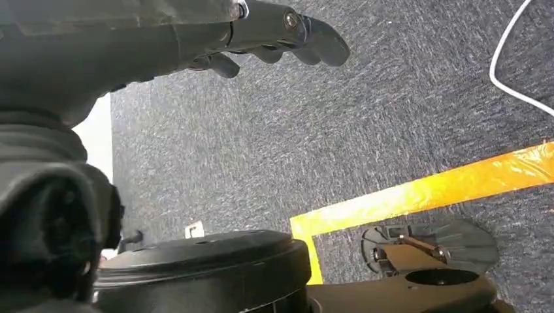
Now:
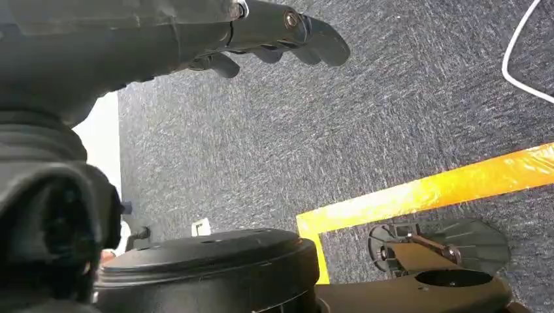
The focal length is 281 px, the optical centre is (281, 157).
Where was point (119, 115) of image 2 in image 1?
[112, 117]
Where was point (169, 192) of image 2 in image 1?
[162, 195]
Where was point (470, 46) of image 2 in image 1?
[458, 51]
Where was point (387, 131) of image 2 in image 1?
[379, 134]
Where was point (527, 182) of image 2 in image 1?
[515, 184]
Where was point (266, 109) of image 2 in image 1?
[260, 112]
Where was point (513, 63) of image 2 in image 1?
[500, 68]
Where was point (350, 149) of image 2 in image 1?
[343, 152]
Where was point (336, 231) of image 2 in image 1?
[329, 234]
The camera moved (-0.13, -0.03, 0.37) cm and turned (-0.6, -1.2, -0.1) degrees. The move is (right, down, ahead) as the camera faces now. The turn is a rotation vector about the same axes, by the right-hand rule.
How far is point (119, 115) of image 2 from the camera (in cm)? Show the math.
Same point in image 1: (112, 117)
Lens distortion: small
With the camera's turn undone = (112, 117) rotated by (0.6, 1.2, 0.1) degrees = (120, 114)
Parallax in x = 120 - 119 = 1 px, too small to triangulate
Depth by eye ≈ 148.2 cm
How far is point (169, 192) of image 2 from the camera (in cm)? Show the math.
Same point in image 1: (162, 195)
Lens distortion: small
With the camera's turn undone = (162, 195) rotated by (0.6, 1.2, 0.1) degrees = (169, 191)
Parallax in y = 191 - 192 = -1 px, too small to triangulate
Depth by eye ≈ 111.0 cm
